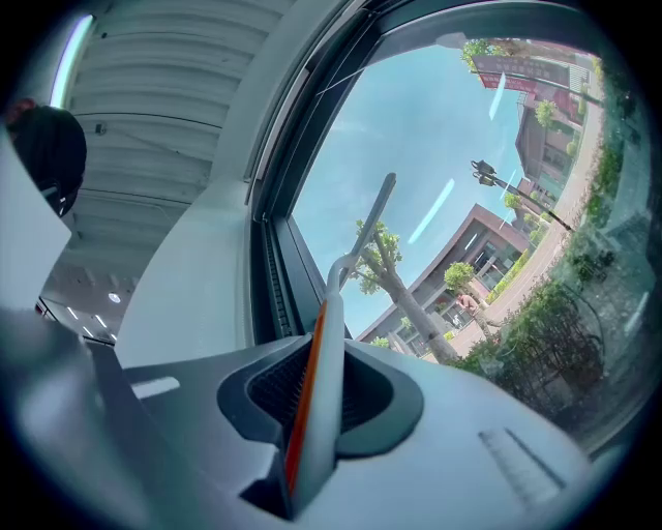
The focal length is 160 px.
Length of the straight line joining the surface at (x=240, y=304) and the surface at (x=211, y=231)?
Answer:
roughly 11.2 in
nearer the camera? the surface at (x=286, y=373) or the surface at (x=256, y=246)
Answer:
Pretty sure it's the surface at (x=286, y=373).
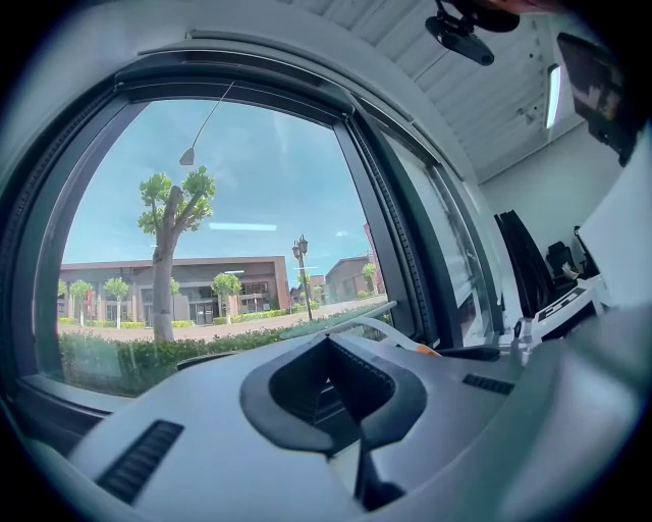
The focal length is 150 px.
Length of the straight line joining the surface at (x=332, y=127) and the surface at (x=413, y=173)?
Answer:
roughly 46.0 in
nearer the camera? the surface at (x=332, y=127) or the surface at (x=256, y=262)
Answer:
Pretty sure it's the surface at (x=256, y=262).
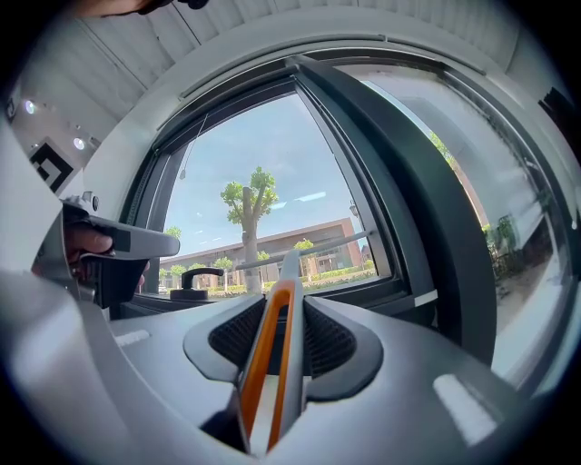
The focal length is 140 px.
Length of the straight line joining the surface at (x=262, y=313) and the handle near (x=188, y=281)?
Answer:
roughly 10.4 in
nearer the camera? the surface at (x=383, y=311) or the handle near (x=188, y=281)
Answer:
Pretty sure it's the surface at (x=383, y=311).
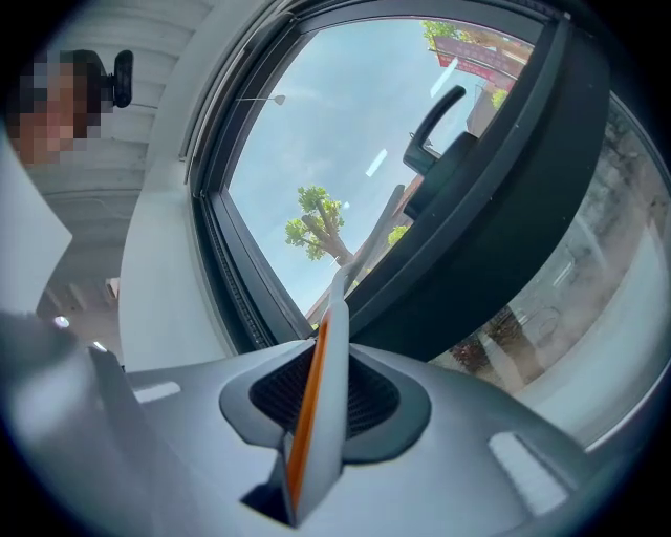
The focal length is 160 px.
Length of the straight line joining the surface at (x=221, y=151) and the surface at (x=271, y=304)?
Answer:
roughly 24.1 in
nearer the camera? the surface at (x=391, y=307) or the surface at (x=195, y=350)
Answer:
Pretty sure it's the surface at (x=391, y=307).
